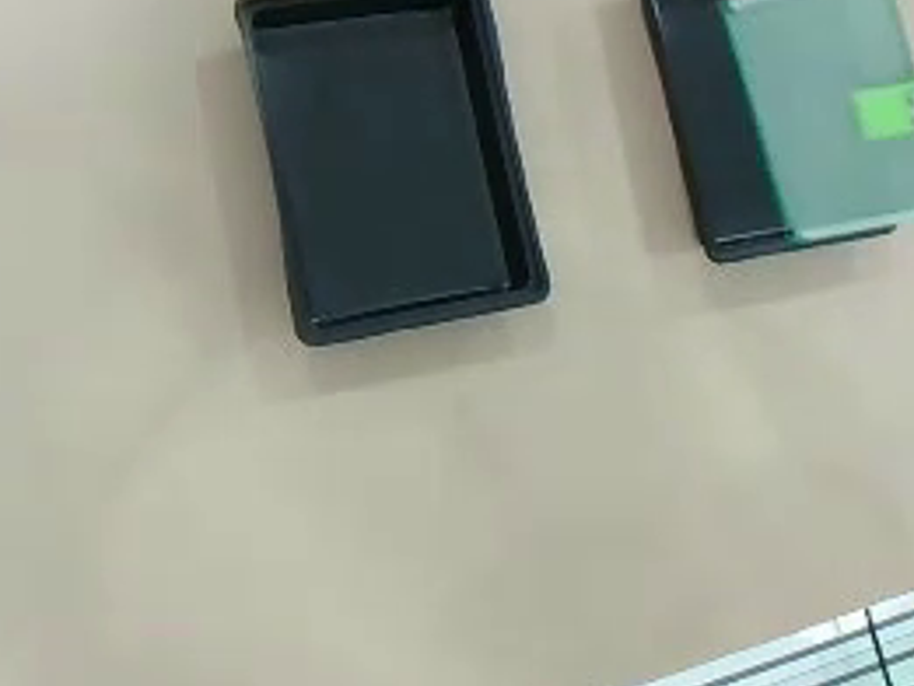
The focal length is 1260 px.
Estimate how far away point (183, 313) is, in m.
0.633
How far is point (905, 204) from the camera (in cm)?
54.3
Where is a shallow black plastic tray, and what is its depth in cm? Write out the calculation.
Pixel: (404, 204)
Edge pixels: (275, 171), (509, 125)
Apparent span = √((509 - 275)² + (171 - 125)²) = 238 px
True span ≈ 12.9 cm
Distance = focal length · true span / apparent span = 1260 · 12.9 / 238 = 68.3 cm
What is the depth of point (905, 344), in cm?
78.3
